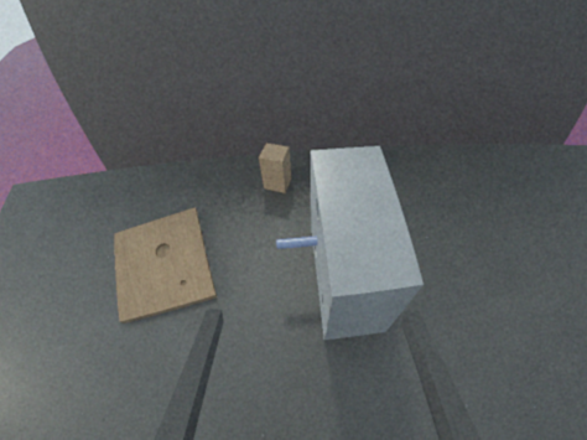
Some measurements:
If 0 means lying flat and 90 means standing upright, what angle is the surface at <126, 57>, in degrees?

90

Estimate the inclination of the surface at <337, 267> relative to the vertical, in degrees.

90

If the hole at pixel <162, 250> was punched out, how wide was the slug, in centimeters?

2

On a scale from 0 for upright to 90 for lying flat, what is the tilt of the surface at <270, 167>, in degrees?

0

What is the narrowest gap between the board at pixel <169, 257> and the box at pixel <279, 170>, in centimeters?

10

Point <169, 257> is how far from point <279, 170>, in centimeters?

19

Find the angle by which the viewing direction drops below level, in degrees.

56

